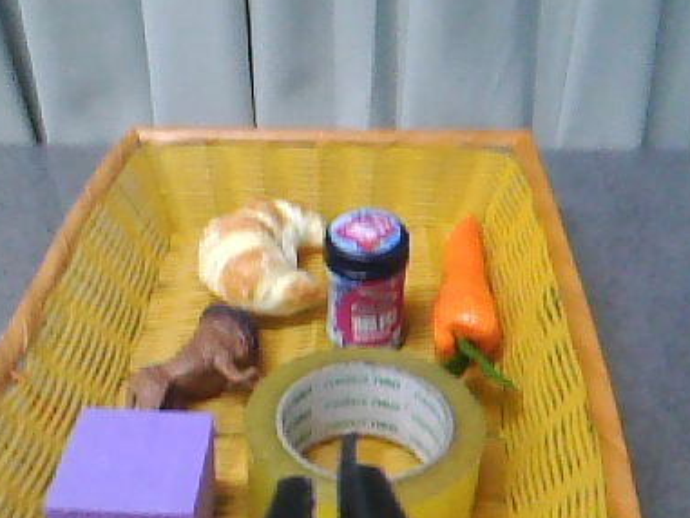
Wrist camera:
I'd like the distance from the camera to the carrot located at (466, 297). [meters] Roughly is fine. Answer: 0.51
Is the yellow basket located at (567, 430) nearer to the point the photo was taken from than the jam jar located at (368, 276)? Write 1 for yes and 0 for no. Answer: 1
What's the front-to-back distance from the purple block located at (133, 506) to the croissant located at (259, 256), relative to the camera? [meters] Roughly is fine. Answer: 0.19
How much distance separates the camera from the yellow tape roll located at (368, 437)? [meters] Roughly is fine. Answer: 0.47
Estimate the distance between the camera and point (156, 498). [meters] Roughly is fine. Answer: 0.35
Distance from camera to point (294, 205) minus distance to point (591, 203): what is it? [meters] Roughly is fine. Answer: -0.11
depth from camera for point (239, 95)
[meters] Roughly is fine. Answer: 0.77
